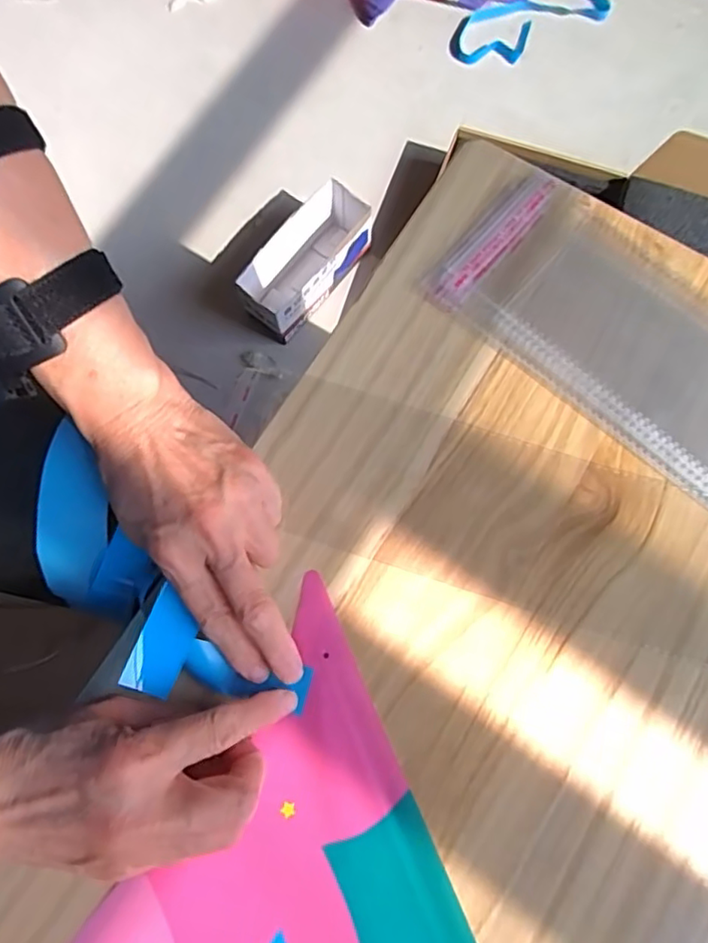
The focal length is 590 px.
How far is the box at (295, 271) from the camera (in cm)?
86.9
